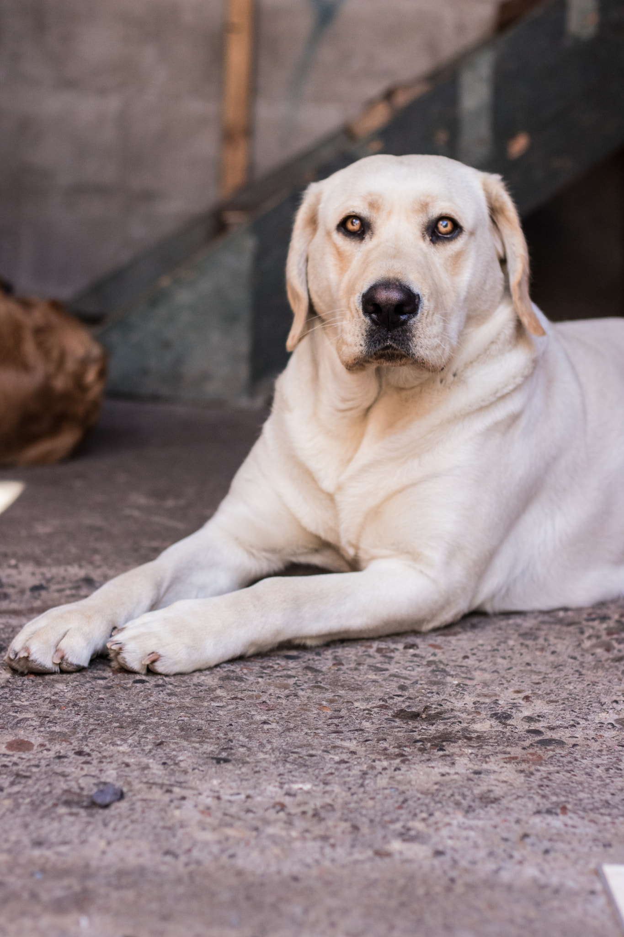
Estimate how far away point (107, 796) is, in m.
1.542
